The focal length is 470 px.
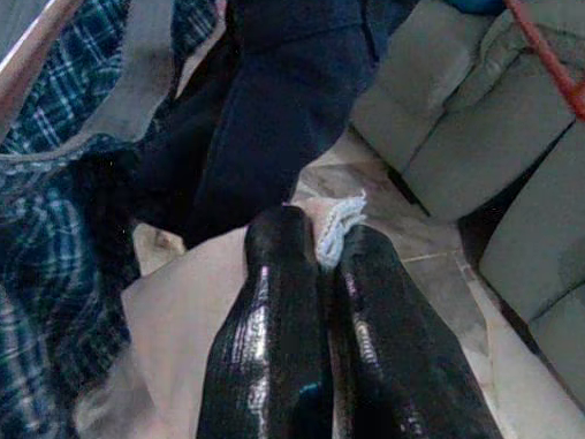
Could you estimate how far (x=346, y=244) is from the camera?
0.270 feet

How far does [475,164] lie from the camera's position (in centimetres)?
95.7

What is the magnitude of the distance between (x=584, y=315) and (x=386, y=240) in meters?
0.911

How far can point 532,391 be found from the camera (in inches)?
36.68

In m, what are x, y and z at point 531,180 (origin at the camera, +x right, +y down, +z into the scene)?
(0.449, -0.074, 0.875)

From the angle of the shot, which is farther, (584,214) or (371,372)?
(584,214)

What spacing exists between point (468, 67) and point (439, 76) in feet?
0.186

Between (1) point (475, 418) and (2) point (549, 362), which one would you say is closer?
(1) point (475, 418)

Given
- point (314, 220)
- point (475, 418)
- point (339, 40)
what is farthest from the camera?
point (339, 40)

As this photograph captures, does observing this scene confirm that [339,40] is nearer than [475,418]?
No

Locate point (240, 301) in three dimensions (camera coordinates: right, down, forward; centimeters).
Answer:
(-0.8, 1.2, 7.1)

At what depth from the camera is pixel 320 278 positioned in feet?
0.250

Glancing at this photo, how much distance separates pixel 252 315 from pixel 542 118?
2.970 ft

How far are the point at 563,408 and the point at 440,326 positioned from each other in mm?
1060

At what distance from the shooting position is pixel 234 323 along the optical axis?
6.7cm

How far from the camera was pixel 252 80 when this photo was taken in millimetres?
216

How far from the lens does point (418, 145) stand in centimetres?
106.2

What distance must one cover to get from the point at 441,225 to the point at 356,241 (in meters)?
1.132

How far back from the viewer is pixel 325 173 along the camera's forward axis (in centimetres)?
115.6

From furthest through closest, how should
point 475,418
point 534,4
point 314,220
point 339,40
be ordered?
point 534,4 > point 339,40 > point 314,220 > point 475,418

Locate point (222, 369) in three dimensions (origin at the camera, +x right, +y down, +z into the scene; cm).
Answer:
(-0.9, 2.0, 6.2)

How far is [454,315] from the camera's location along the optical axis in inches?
39.08

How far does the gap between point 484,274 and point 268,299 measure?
41.43 inches
